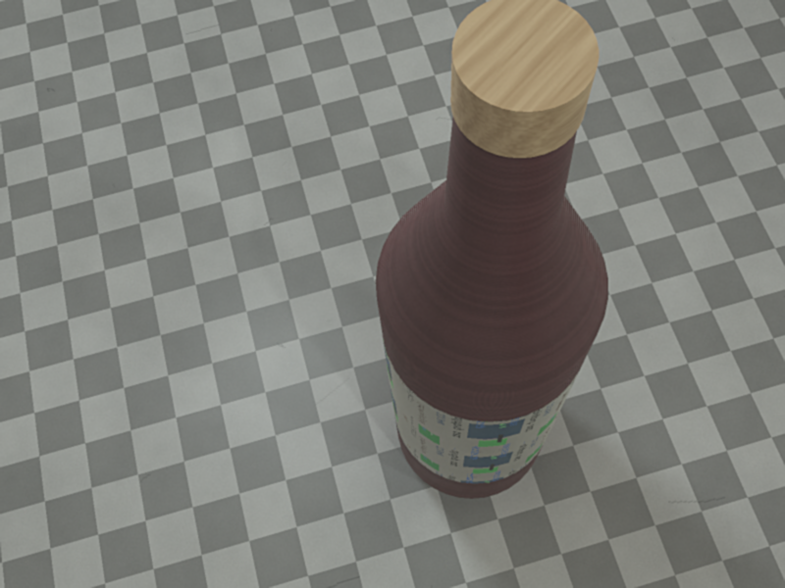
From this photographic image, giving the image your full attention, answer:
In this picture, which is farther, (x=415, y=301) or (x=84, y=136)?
(x=84, y=136)

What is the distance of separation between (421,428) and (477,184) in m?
0.161

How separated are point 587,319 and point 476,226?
64 millimetres

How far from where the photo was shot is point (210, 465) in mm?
452

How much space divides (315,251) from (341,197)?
0.125 feet

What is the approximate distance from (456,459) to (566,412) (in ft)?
0.373

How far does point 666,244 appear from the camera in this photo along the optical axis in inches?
19.30

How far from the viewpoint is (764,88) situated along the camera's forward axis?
0.529 metres

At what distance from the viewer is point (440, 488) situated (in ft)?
1.424

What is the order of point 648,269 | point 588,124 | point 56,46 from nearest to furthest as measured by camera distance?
point 648,269
point 588,124
point 56,46

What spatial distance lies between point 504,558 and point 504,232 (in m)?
0.255

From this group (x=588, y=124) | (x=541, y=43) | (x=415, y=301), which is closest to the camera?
(x=541, y=43)

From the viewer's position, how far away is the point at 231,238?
19.84 inches

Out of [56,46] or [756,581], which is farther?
[56,46]

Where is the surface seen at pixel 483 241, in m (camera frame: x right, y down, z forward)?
(0.024, -0.014, 0.225)

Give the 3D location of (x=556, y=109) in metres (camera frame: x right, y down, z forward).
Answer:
(0.033, -0.037, 0.173)

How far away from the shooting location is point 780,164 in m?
0.508

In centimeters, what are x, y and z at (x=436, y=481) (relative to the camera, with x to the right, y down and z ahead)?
(2.1, 9.2, 42.3)

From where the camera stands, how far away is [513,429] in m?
0.316

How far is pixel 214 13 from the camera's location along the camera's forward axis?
57.1 centimetres

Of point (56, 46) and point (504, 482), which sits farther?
point (56, 46)

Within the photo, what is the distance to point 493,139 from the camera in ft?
0.602

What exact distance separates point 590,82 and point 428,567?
309 millimetres
